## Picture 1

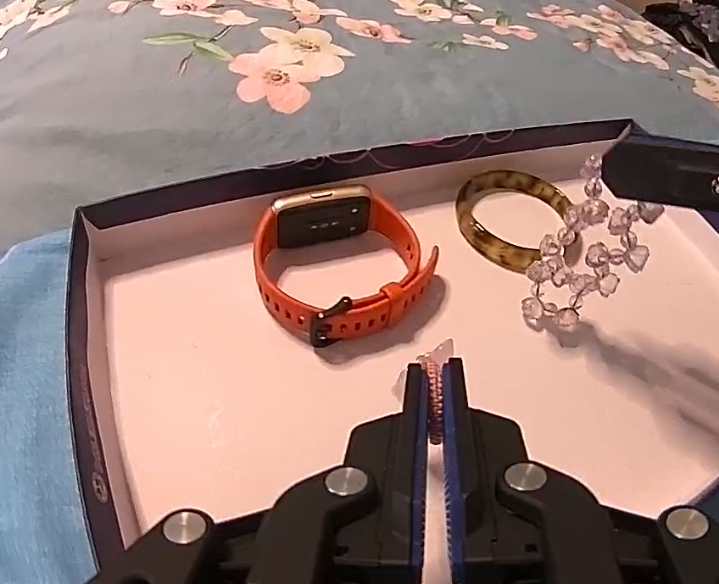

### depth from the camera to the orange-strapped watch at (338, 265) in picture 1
around 8.5 inches

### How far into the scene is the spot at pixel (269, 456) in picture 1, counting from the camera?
around 6.5 inches

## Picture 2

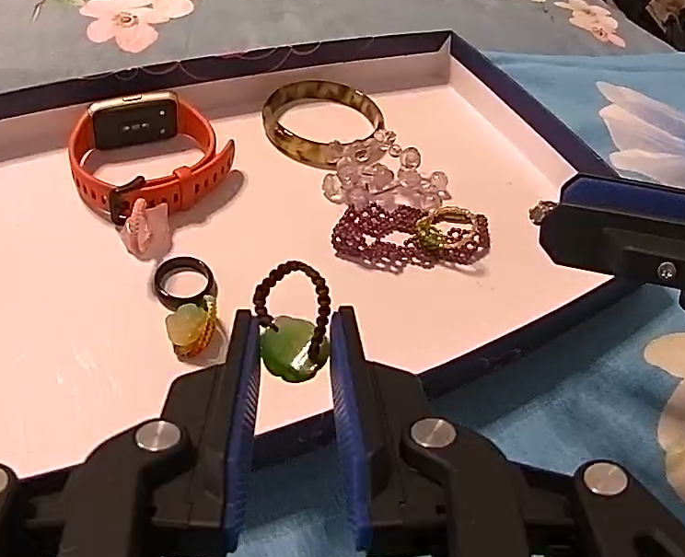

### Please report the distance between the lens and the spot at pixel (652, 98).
around 14.8 inches

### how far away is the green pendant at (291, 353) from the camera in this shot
around 4.9 inches

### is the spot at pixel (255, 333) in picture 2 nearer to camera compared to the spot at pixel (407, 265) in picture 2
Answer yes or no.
yes

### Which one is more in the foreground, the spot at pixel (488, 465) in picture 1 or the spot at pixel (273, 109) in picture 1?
the spot at pixel (488, 465) in picture 1

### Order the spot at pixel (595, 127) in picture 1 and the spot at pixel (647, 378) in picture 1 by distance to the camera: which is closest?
the spot at pixel (647, 378) in picture 1

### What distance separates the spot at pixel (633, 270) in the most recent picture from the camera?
around 5.3 inches

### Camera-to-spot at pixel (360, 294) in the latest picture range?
around 8.6 inches

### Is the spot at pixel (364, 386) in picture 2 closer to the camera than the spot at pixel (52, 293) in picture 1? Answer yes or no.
yes

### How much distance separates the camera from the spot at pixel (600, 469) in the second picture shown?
around 3.0 inches

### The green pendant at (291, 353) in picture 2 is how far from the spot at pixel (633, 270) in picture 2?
around 3.5 inches

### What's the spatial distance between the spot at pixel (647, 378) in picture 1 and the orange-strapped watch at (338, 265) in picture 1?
around 5.4 inches

